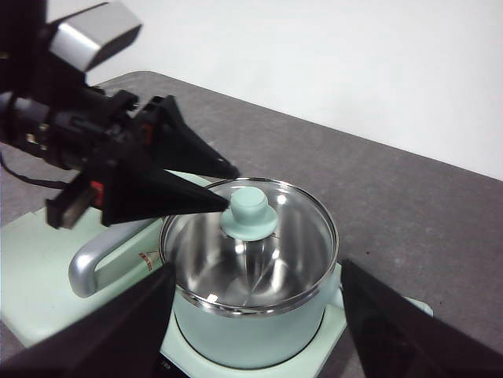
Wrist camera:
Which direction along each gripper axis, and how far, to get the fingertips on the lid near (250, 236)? 7 mm left; 67 mm down; 147 mm forward
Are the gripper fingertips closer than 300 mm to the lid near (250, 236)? Yes
